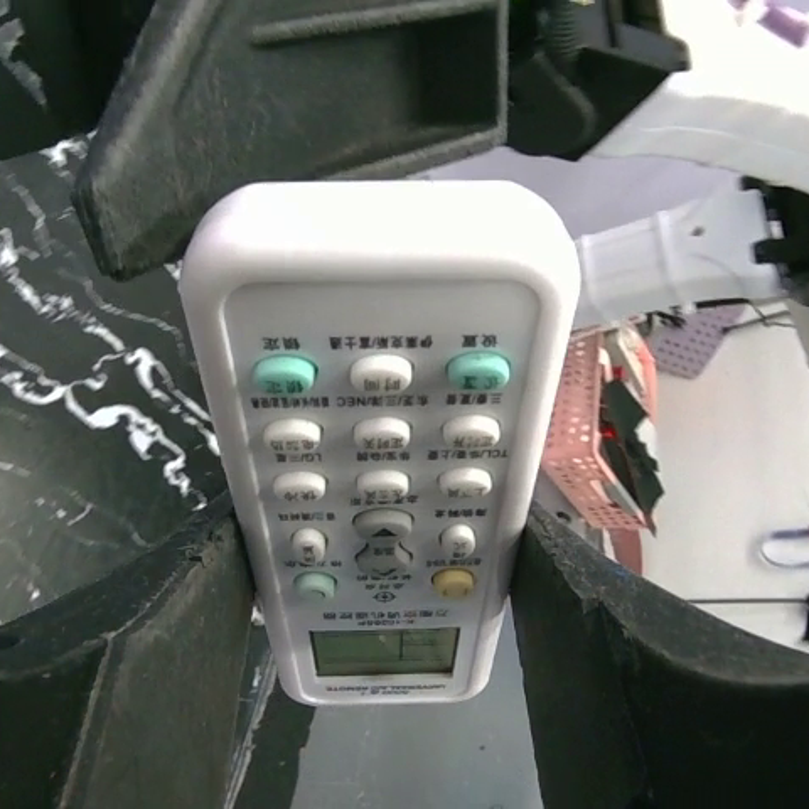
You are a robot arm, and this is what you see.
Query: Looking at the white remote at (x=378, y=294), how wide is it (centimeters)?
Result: 4.7cm
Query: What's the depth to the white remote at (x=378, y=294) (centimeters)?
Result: 8.8cm
